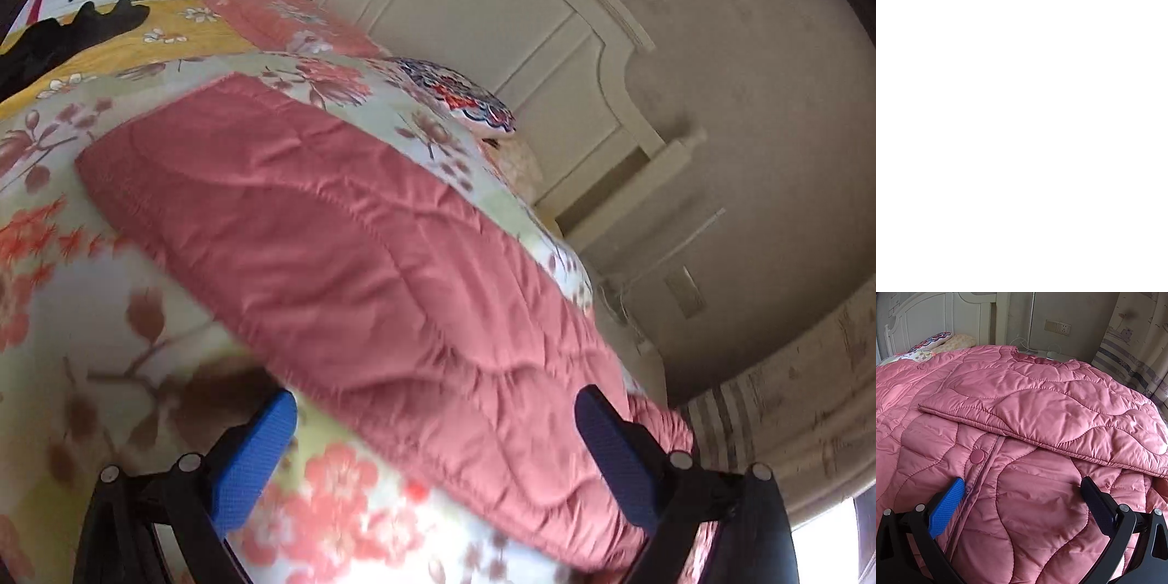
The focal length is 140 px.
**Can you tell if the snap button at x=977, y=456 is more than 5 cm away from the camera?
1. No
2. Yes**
2

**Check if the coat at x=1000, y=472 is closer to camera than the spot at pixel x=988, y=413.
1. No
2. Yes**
2

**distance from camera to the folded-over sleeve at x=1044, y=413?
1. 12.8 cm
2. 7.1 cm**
1

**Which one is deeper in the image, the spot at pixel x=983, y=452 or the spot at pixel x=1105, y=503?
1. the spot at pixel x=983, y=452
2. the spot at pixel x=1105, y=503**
1

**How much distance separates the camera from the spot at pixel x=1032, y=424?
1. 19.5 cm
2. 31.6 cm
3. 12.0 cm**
3

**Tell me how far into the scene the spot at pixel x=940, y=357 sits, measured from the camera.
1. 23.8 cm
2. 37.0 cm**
1

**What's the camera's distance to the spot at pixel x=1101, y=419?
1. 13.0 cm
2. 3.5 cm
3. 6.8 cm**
1

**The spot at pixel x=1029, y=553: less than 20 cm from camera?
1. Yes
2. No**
1

